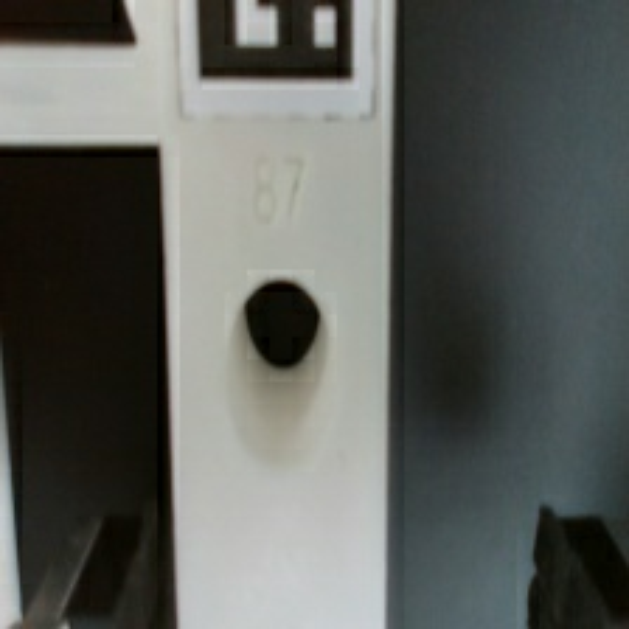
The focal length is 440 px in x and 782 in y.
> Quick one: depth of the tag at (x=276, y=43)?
5.7 cm
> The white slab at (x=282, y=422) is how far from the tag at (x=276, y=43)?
3.3 cm
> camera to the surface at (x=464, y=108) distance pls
8.8 cm
